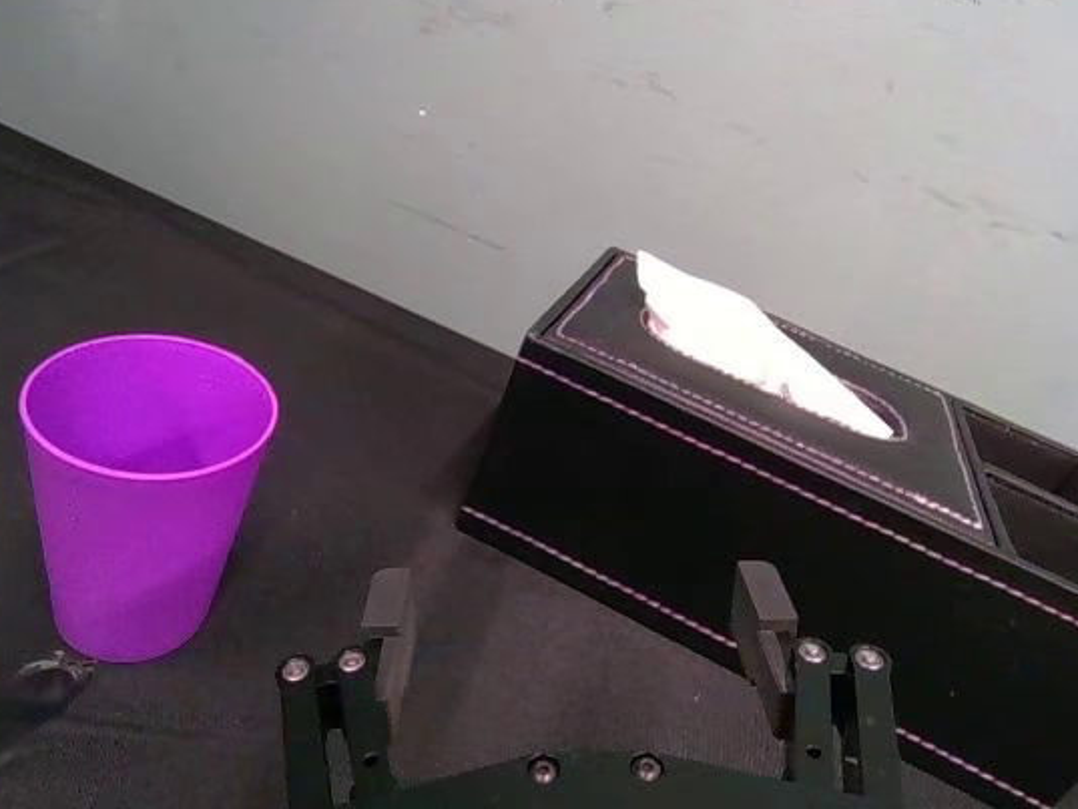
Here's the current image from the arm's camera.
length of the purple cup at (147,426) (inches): 3.7
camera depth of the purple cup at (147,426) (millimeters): 245
